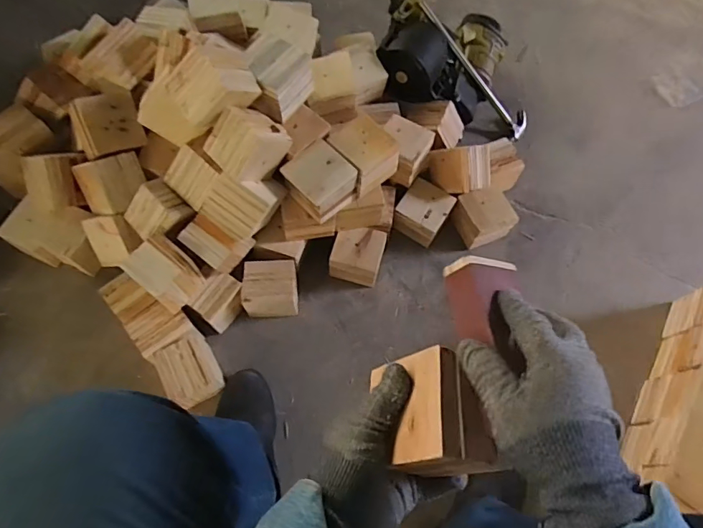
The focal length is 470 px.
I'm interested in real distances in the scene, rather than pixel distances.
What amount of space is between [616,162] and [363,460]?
1055 mm

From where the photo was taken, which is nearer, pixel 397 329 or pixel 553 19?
pixel 397 329

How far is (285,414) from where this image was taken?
2.857 feet

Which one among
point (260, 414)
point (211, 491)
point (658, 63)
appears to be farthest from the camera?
point (658, 63)

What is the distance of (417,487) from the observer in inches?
17.20

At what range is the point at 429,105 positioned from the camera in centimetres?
107.7

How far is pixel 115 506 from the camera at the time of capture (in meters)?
0.341

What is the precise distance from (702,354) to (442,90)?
709 mm

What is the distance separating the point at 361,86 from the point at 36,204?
0.746 m

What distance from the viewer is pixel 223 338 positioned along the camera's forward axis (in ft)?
3.069

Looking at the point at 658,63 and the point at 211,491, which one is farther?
the point at 658,63

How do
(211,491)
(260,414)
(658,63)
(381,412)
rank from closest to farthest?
(381,412)
(211,491)
(260,414)
(658,63)

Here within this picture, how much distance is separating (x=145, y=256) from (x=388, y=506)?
611 millimetres

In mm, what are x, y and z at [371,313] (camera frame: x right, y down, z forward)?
(40, 100, 957)

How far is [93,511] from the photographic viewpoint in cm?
33.1

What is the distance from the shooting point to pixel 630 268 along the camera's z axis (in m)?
1.027

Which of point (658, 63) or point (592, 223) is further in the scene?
point (658, 63)

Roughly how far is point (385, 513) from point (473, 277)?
21.1cm

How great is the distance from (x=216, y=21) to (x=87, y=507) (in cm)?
94.4

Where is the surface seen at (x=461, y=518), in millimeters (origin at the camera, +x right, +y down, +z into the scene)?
(166, 385, 718)

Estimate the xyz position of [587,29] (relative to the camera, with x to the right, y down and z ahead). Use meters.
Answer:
(0.659, -0.657, 1.328)

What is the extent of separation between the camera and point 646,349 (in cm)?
95.6

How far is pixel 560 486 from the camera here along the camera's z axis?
0.305 m
